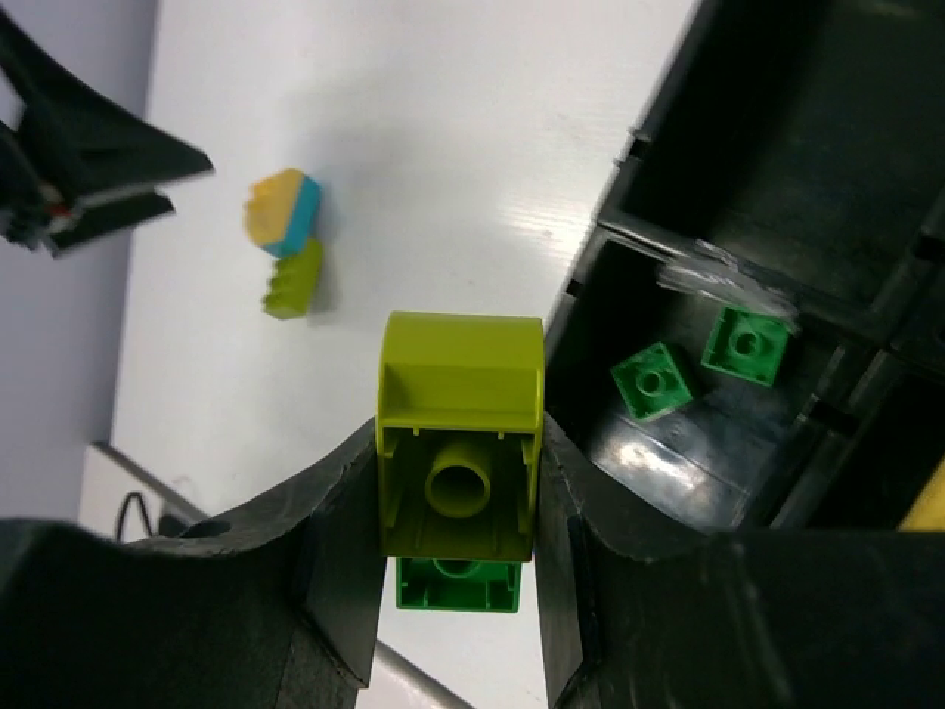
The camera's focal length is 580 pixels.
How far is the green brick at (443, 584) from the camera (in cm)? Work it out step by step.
True span: about 3.0 cm
Opposite edges: (396, 583), (519, 588)
Apparent span = sqrt((519 - 396)^2 + (588 - 583)^2) = 123 px
Distance from the camera = focal length * true span / apparent span = 580 * 3.0 / 123 = 14.1 cm
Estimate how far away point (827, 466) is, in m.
0.21
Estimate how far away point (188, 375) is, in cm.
60.4
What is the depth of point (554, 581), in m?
0.09
